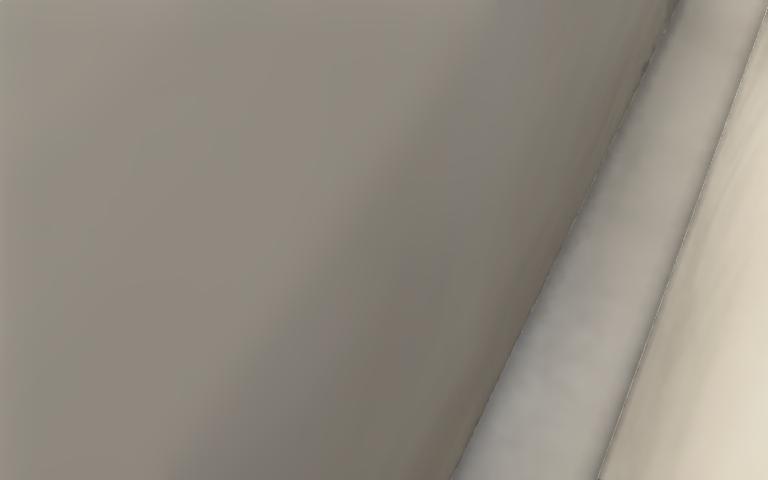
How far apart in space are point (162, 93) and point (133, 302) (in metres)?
0.043

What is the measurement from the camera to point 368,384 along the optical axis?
0.994ft

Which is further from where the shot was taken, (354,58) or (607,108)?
(607,108)

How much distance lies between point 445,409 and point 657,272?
3.016ft

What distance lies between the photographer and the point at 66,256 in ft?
0.318

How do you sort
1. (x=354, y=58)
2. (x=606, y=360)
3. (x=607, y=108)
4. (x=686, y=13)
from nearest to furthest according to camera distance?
(x=354, y=58)
(x=607, y=108)
(x=606, y=360)
(x=686, y=13)

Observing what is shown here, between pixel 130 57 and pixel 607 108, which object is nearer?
pixel 130 57

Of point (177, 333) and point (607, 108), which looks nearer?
point (177, 333)

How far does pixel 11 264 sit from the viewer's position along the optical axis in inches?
3.48

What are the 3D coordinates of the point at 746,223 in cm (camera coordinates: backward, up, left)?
(-83.3, 2.4, -52.6)

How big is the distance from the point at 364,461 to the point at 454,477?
2.822 feet

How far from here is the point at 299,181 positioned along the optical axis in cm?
15.6

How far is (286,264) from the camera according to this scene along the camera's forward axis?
0.168 metres

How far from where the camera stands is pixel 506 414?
1.203 meters

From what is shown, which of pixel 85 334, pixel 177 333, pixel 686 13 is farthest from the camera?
pixel 686 13

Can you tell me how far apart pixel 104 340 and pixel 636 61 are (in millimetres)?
1267

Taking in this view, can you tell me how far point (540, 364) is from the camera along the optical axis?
125.3cm

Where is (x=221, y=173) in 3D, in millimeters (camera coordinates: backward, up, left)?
(-125, 14, 35)

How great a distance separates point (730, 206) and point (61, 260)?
1124mm

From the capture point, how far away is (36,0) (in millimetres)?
76

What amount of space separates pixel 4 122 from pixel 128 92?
0.81 inches

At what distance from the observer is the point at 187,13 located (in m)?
0.100

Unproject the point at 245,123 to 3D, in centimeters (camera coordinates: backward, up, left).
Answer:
(-12.6, 2.5, 3.0)
